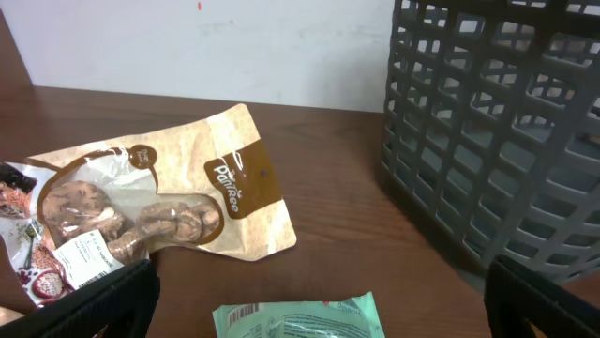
### Give me the direct distance from the surface at (570, 126) to the surface at (459, 282).
(a) 7.8 centimetres
(b) 74.3 centimetres
(c) 35.1 centimetres
(d) 16.6 centimetres
d

### Give me the direct distance from the surface at (408, 192) to the surface at (432, 94).
(a) 11.5 centimetres
(b) 20.9 centimetres
(c) 69.5 centimetres
(d) 38.1 centimetres
a

### Give me the direct distance from the surface at (507, 145) to the surface at (237, 238).
(a) 45.9 centimetres
(b) 89.5 centimetres
(c) 23.6 centimetres
(d) 174.6 centimetres
c

### So how far away from us is the surface at (507, 145) in this picture?
(a) 22.4 centimetres
(b) 39.1 centimetres
(c) 12.8 centimetres
a

### depth from camera for the surface at (570, 126)
(a) 12.0 centimetres
(b) 42.4 centimetres
(c) 27.8 centimetres
(d) 18.3 centimetres
d

### Distance of the surface at (459, 282) from the lens?
(a) 71.3 centimetres
(b) 44.9 centimetres
(c) 28.3 centimetres
(d) 17.8 centimetres
c

### camera distance: the surface at (25, 23) less than the surface at (237, 238)?
(a) Yes
(b) No
b

